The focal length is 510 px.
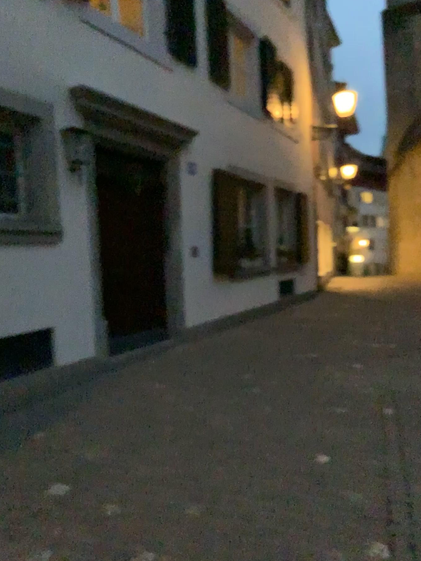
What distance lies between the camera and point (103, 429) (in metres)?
3.62

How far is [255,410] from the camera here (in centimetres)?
398

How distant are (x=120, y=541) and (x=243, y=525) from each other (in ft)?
1.91

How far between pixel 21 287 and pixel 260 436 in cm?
232

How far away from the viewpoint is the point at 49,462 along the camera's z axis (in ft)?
10.3

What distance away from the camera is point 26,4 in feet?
13.6

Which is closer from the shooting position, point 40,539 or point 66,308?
point 40,539

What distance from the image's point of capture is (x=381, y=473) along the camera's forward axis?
9.59 feet

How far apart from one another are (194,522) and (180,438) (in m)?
0.99

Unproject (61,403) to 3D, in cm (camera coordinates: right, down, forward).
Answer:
(-122, 101, 418)

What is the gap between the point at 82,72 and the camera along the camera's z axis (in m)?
4.70

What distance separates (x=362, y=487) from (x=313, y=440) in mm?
642

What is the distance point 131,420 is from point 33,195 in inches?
83.5

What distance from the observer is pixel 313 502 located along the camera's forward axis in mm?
2634

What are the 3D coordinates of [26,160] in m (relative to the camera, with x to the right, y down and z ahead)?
(-1.60, -1.04, 4.39)

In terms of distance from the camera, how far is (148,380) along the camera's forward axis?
189 inches

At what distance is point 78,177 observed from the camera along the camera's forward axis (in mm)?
4703

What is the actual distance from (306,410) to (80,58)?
12.3 feet

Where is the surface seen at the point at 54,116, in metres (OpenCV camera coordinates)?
(-1.40, -1.47, 4.51)
